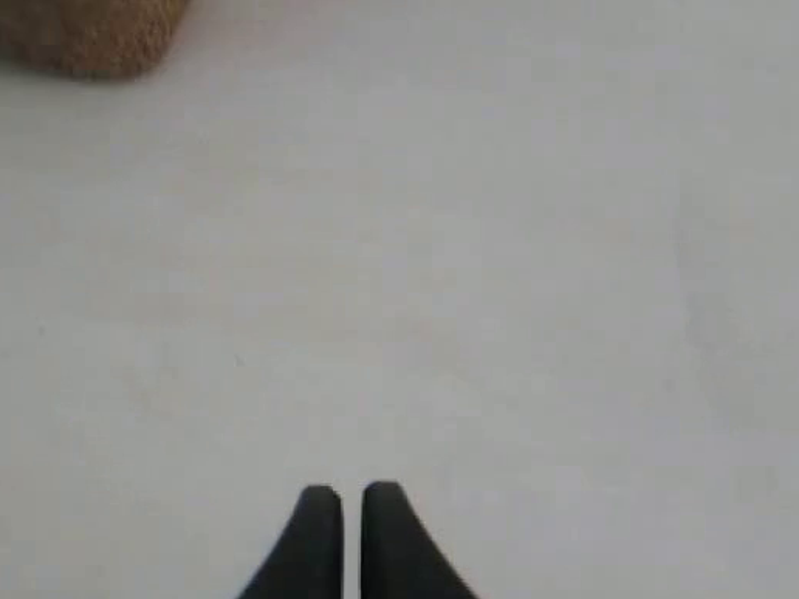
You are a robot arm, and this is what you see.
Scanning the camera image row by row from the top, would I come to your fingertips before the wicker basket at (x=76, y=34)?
no
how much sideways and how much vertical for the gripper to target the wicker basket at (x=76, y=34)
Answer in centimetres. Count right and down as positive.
[-14.3, -7.7]
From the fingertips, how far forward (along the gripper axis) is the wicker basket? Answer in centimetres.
33.7
